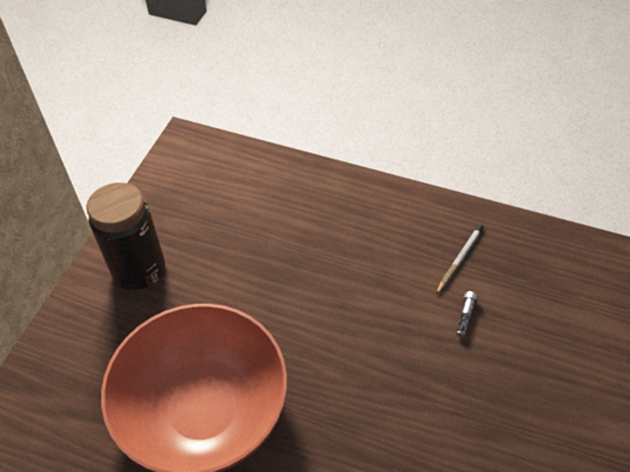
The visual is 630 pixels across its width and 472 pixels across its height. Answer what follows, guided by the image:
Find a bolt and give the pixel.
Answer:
[467, 313]

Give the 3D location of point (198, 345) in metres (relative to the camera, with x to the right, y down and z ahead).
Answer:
(-0.121, 0.114, 0.716)

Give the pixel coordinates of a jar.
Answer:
(126,235)

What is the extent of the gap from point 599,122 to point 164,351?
1555 mm

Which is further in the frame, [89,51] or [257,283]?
[89,51]

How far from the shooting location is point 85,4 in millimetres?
2195

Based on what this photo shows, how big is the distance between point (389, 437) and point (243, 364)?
163 millimetres

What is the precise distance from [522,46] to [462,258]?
4.845 feet

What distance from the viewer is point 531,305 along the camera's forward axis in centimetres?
76.5

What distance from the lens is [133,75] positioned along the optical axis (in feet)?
6.54

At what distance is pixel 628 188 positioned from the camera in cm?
173.7

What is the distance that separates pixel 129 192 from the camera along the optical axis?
702mm

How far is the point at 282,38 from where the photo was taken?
209.2 centimetres

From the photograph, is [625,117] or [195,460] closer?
[195,460]

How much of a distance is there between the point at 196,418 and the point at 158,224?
0.26m

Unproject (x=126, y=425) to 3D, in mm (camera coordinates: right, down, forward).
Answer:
(-179, 179, 654)

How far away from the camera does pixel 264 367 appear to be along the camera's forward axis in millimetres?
693

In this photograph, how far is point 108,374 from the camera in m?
0.65

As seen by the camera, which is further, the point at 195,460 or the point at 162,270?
the point at 162,270
